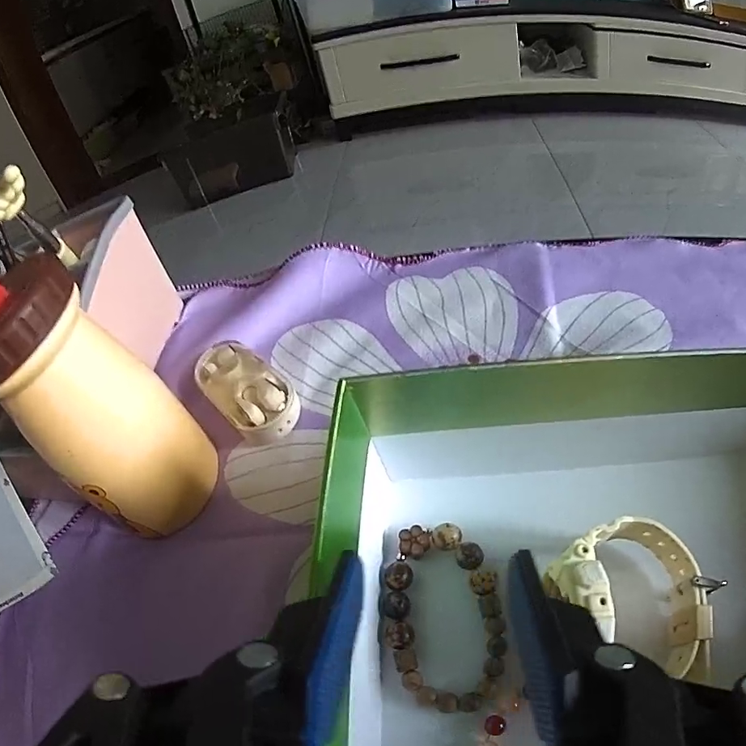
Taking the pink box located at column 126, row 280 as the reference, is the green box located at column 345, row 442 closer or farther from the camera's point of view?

Closer

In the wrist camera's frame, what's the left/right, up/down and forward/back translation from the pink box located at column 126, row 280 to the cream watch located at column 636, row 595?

Right: 268mm; down: 158mm; back: 75mm

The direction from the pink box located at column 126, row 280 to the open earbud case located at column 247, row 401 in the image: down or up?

Down

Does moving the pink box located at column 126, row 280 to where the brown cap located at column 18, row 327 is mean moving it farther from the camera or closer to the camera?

Closer

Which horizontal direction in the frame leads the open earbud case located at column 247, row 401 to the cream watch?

Right

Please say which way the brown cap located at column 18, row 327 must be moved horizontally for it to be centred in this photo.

Right

